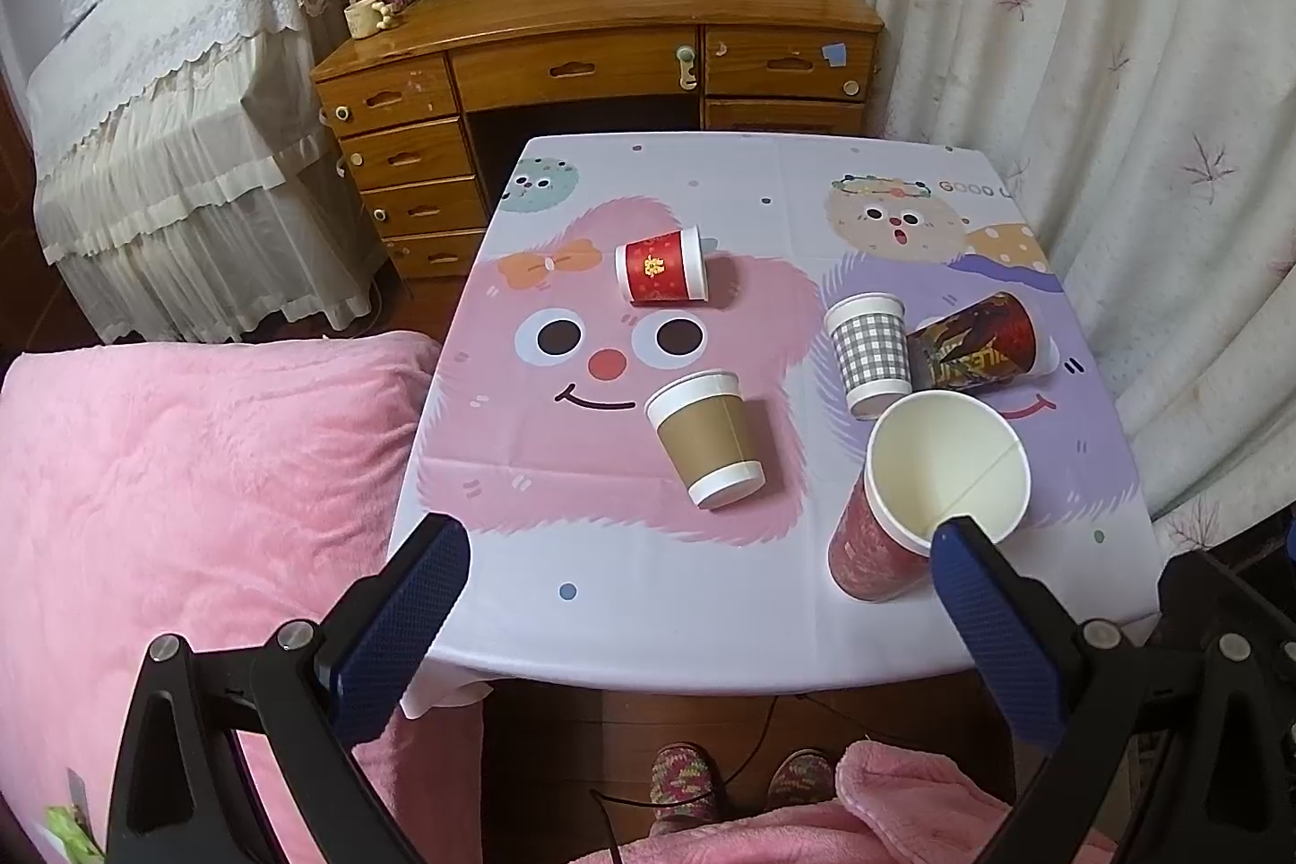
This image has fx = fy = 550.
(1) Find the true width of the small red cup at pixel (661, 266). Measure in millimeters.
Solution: Roughly 85 mm.
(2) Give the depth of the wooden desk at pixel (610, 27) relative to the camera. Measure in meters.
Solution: Roughly 0.928 m.
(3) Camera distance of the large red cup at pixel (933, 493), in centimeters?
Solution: Roughly 28.4 cm.
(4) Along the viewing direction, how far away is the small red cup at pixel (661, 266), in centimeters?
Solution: Roughly 50.4 cm.
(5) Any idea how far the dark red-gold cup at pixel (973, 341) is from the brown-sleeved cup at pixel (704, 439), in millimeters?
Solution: Roughly 246 mm.
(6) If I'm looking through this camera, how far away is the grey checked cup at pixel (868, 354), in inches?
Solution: Roughly 17.1 in.
